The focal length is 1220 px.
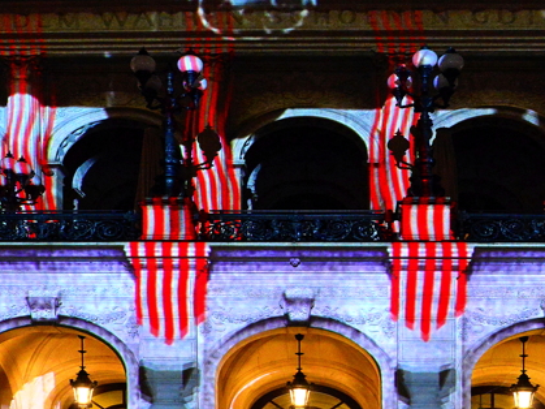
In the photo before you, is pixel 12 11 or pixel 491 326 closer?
pixel 491 326

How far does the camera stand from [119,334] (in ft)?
71.4

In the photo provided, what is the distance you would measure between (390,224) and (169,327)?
4424 millimetres

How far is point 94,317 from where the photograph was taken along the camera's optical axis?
71.6 ft

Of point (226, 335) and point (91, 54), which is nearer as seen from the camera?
point (226, 335)

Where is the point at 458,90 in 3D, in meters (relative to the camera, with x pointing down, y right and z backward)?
(-2.60, 4.24, -27.75)

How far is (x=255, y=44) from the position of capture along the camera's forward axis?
2733 centimetres

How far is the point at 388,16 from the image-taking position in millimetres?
27170

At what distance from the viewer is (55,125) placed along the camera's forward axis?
28.1 metres

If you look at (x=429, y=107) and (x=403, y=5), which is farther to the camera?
(x=403, y=5)

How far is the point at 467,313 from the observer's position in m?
21.5

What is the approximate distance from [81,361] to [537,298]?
31.3 feet

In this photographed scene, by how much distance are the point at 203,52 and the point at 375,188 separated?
487 centimetres

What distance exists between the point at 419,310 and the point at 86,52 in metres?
10.6

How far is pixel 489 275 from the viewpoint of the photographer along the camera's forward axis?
21568 millimetres

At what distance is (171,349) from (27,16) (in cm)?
978

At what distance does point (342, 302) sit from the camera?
21.6 meters

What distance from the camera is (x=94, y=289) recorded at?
71.7ft

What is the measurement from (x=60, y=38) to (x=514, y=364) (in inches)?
482

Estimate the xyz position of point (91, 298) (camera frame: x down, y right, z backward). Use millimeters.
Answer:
(1677, -3211, -21852)

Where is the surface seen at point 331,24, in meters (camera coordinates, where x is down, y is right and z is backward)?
(-4.02, 1.31, -27.27)
